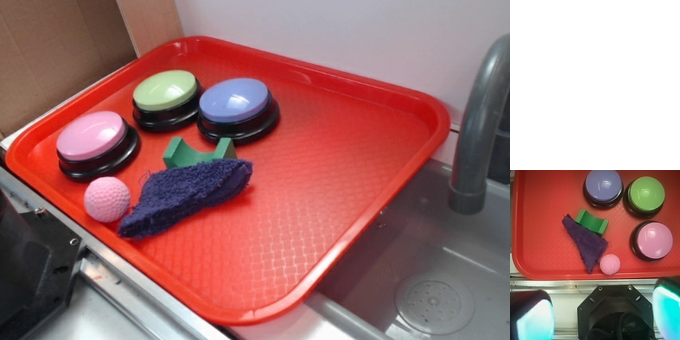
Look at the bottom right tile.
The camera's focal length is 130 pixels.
the pink dimpled ball at <609, 264> range from camera: 26.1 cm
the pink dimpled ball at <609, 264> aperture needed: 4.1 cm
the light green button at <646, 194> real width: 7.3 cm
